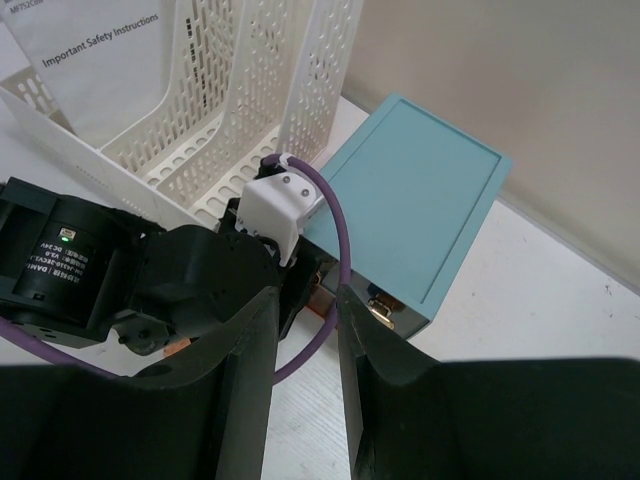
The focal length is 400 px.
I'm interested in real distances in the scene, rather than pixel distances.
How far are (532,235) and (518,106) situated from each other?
0.620 feet

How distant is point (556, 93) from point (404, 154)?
223mm

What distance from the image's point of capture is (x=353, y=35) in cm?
44.5

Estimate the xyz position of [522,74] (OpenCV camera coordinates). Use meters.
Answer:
(0.249, -0.209, 0.487)

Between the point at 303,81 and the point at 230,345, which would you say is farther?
the point at 303,81

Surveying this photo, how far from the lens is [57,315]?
0.204 meters

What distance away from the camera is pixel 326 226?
0.358 meters

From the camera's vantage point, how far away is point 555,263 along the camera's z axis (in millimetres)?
565

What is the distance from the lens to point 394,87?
61.9cm

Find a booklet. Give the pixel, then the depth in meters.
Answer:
(91,61), 0.413 meters

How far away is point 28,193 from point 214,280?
11.3 cm

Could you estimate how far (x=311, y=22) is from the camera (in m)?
0.356

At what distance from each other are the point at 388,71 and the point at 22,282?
558mm

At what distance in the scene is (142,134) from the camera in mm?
488

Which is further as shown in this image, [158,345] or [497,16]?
[497,16]

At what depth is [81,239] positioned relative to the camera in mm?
220

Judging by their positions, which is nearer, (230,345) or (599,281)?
(230,345)

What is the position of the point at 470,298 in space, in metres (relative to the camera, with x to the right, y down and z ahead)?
(0.194, 0.073, 0.515)
